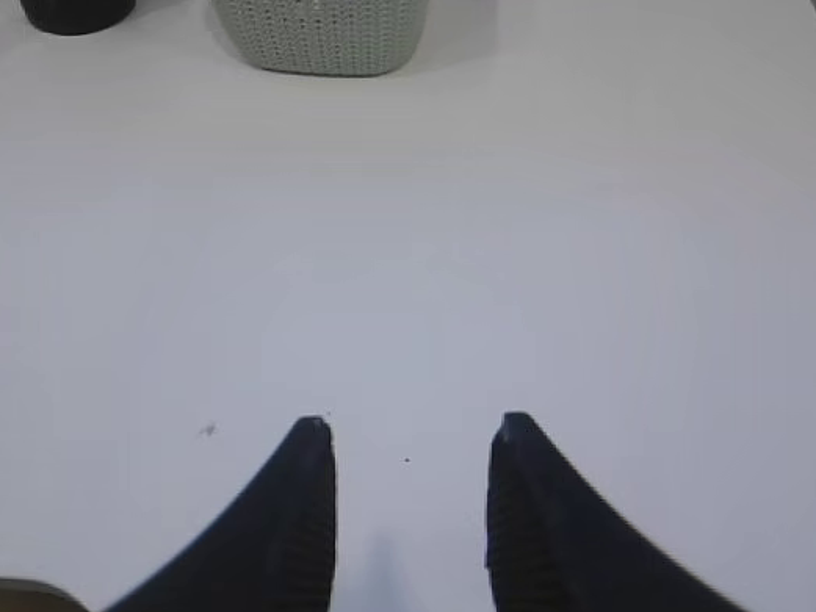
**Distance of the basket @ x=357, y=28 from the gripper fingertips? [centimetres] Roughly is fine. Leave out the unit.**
41

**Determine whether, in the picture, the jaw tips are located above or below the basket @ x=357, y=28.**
below

